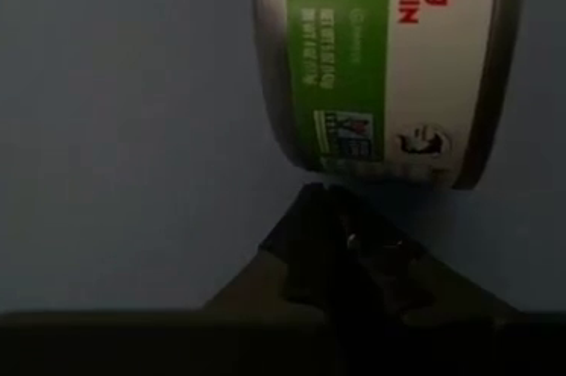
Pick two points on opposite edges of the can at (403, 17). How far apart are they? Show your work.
Actual size ≈ 3.8 cm
Opposite edges: (255, 14), (518, 20)
Apparent size = √((518 - 255)² + (20 - 14)²) = 263 px
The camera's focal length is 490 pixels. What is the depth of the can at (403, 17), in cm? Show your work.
Depth = focal length · actual size / apparent size = 490 · 3.8 / 263 = 7.1 cm
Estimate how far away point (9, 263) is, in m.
0.113
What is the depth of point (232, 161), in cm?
12.4
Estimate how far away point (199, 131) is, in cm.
13.2
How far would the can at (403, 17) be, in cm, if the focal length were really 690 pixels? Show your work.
Depth = focal length · actual size / apparent size = 690 · 3.8 / 263 = 10.0 cm
